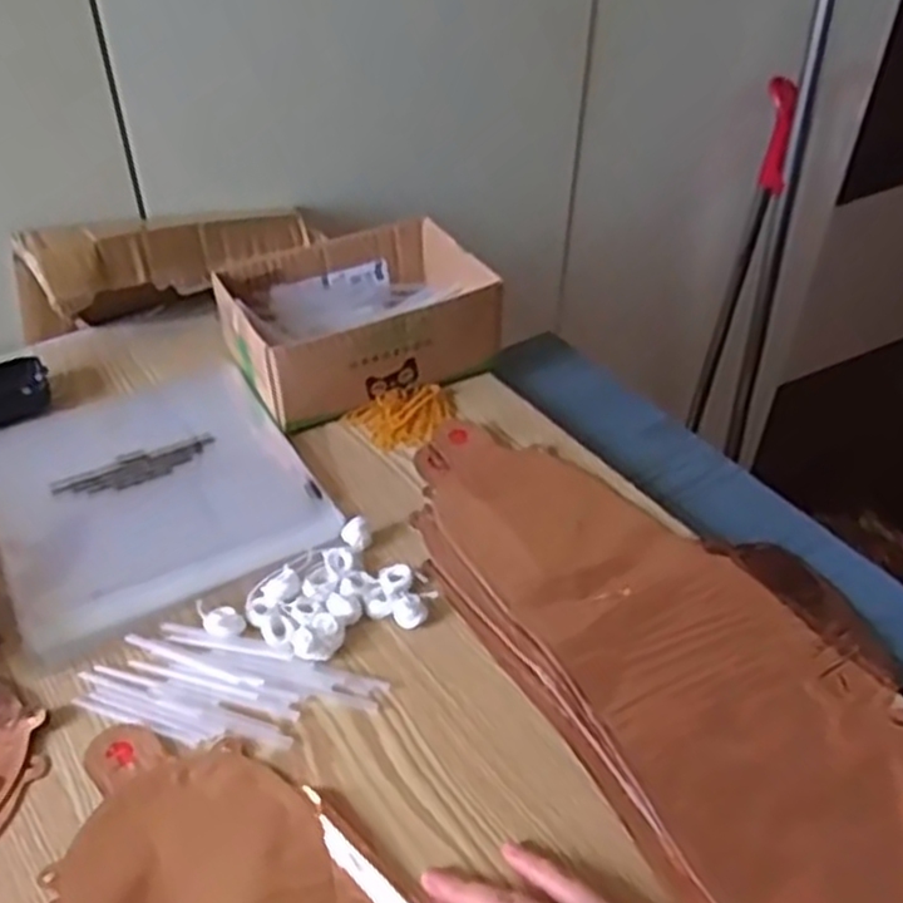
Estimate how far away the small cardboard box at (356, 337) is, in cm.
70.6
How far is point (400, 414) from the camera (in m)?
0.667
